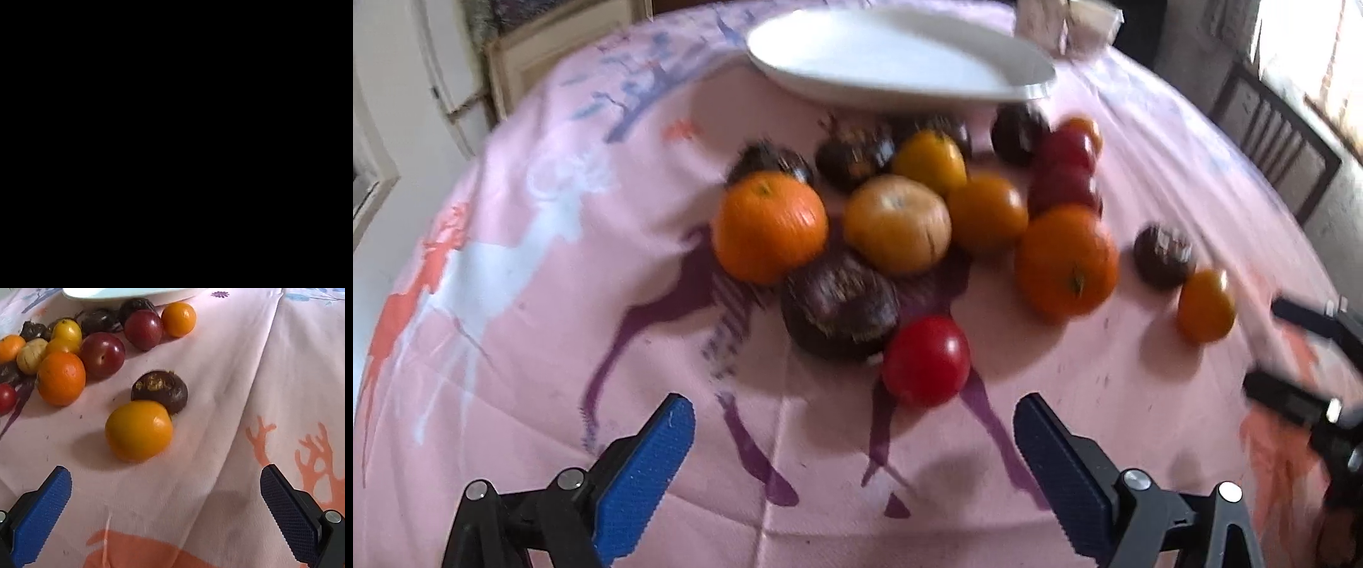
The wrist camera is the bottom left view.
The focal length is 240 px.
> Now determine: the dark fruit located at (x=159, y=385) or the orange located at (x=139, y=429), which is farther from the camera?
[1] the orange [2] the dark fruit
2
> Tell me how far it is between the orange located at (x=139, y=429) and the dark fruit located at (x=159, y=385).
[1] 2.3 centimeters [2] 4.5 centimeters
2
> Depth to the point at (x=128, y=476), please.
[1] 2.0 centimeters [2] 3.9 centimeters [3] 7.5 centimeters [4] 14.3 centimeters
4
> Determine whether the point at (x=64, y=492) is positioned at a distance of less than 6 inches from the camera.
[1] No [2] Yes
2
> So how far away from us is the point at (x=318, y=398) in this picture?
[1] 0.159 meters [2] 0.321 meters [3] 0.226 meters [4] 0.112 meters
1
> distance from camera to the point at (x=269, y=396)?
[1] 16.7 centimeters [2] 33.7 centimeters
1
